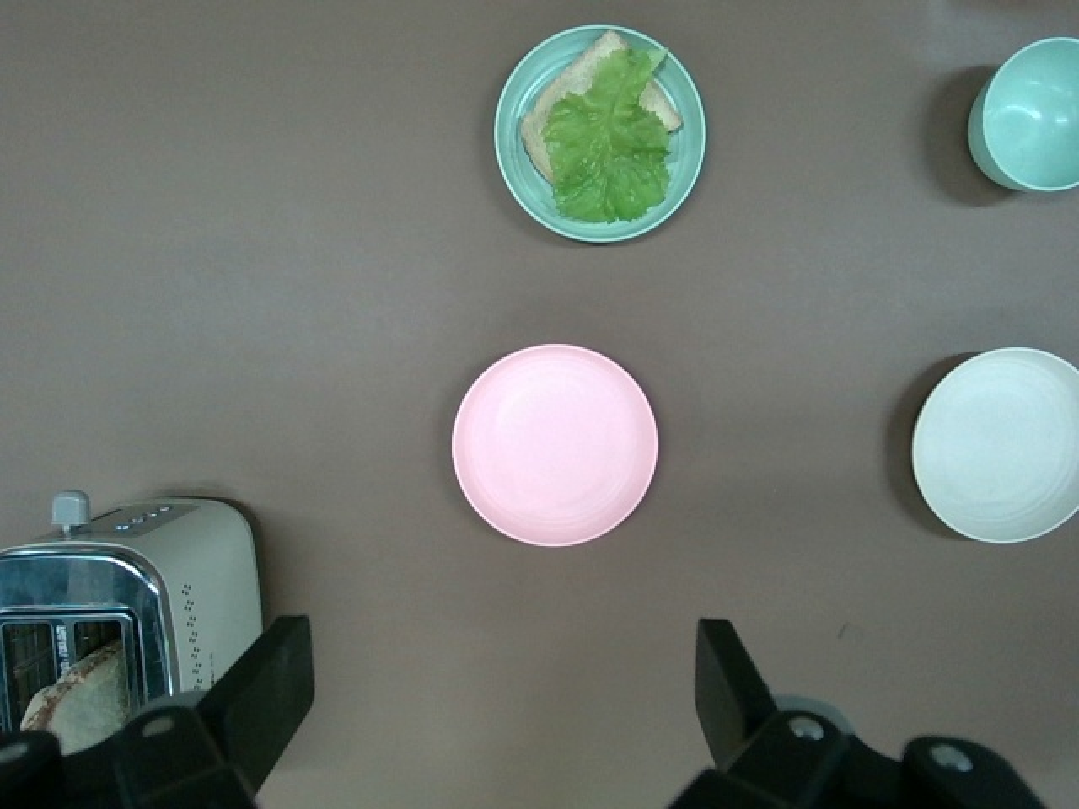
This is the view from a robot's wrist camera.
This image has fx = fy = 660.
estimated width of the pink plate located at (x=557, y=442) (metres): 0.199
the pink plate located at (x=557, y=442) distance from viewpoint (metres): 0.652
